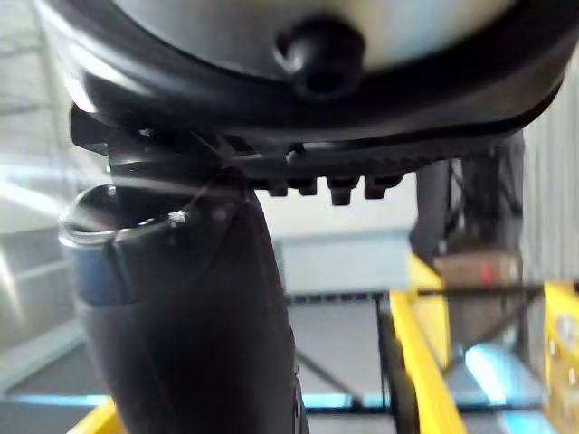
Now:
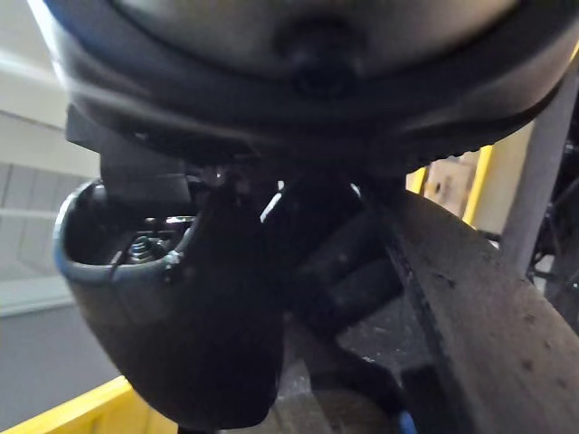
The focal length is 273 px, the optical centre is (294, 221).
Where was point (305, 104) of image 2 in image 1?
moved
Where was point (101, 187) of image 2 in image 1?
moved
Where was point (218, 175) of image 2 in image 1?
moved
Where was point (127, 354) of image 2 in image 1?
on the gripper
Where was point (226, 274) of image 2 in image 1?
moved
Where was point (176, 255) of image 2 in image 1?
moved
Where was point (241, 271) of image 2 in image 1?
moved
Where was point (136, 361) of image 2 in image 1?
on the gripper
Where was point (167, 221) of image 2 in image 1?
moved
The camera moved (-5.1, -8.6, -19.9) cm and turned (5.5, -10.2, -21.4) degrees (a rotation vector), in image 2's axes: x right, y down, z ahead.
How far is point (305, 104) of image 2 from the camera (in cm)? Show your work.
Same point in image 1: it moved, so can't triangulate
Estimated depth ≈ 5.7 cm
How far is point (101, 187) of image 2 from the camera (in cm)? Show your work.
Same point in image 1: it moved, so can't triangulate
Estimated depth ≈ 7.2 cm
